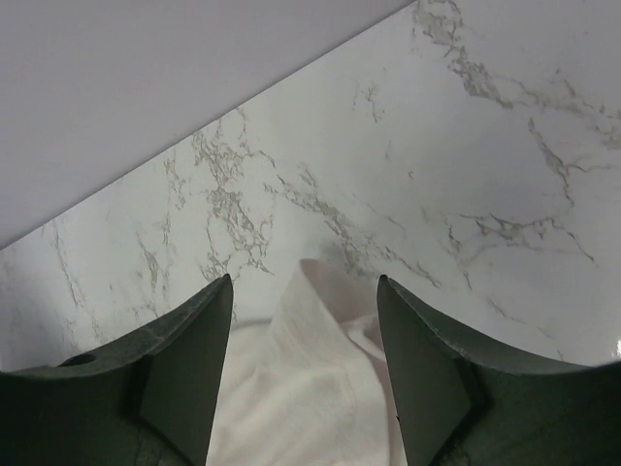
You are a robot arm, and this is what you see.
**Question:** What's the camera's distance to the surface at (x=515, y=82)? Round it. Write numbers in words.
**Answer:** sixteen centimetres

**Question:** Estimate depth: the surface at (x=179, y=49). Round it. Write numbers in words.
**Answer:** eighteen centimetres

**Question:** Find the distance between the surface at (x=413, y=254) and the camera. Round it. Write numbers in words.
**Answer:** eighteen centimetres

**Question:** The surface at (x=213, y=154) to the surface at (x=209, y=360), how far? Round it. Write numbers in words.
**Answer:** eighteen centimetres

**Question:** Identify the one closer to the camera: the surface at (x=135, y=365) or the surface at (x=320, y=85).
**Answer:** the surface at (x=135, y=365)

**Question:** Which one is farther, camera-wise: the surface at (x=209, y=360) or the surface at (x=213, y=154)?
**Answer:** the surface at (x=213, y=154)

**Question:** Not the pixel distance, the real one: how far is the surface at (x=135, y=365) from the surface at (x=179, y=49)? Round it. Write numbers in words.
**Answer:** sixteen centimetres

**Question:** what is distance between the surface at (x=320, y=85) and the surface at (x=413, y=254)
Round it. Write numbers in words.
**Answer:** eleven centimetres

